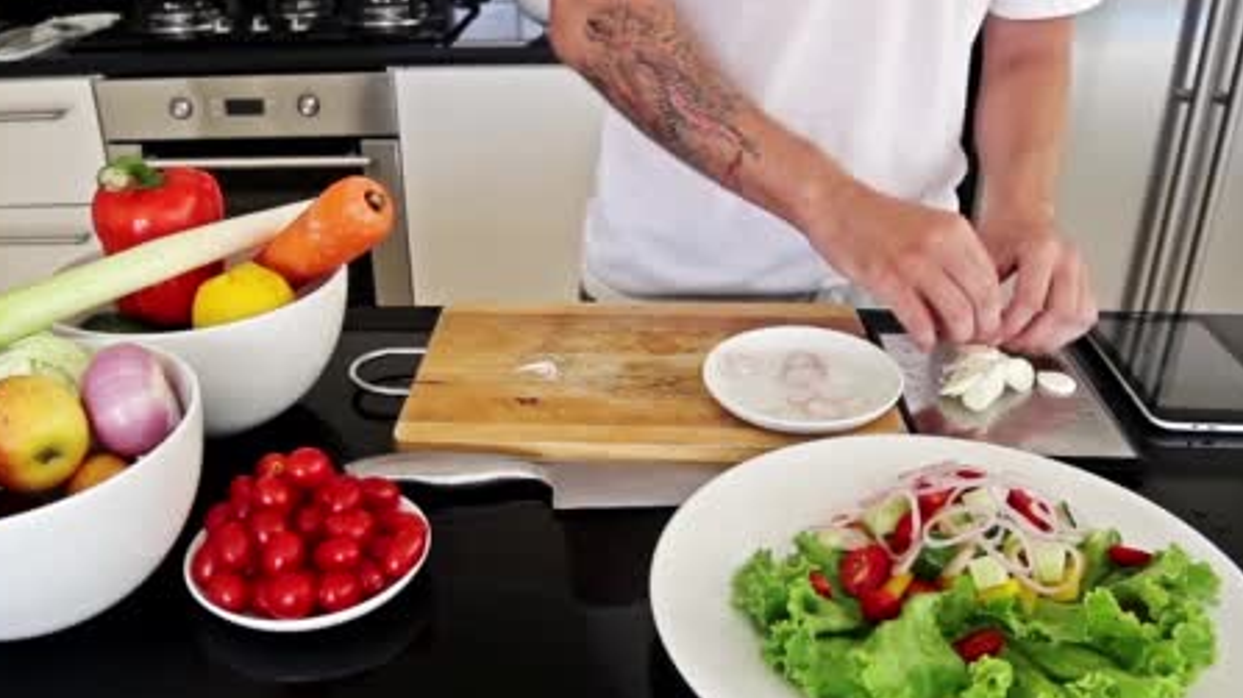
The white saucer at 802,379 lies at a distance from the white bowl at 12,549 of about 0.554m.
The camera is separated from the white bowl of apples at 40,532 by 0.748m.
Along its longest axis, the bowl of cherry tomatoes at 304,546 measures 0.139m.
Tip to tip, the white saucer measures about 0.143m.
